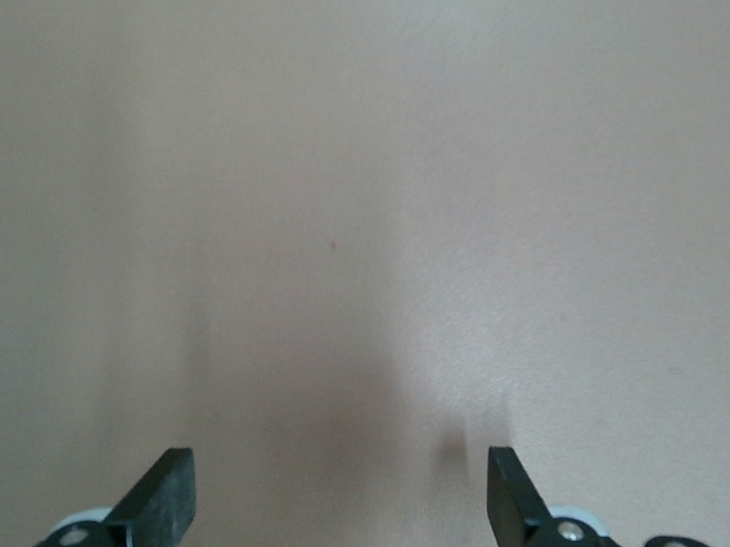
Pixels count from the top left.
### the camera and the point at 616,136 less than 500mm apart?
Yes.

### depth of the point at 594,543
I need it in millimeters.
99mm.

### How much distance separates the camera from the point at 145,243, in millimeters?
187mm.

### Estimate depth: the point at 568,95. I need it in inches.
7.6in.

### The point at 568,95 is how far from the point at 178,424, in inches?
7.6in.

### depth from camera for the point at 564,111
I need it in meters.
0.193m.

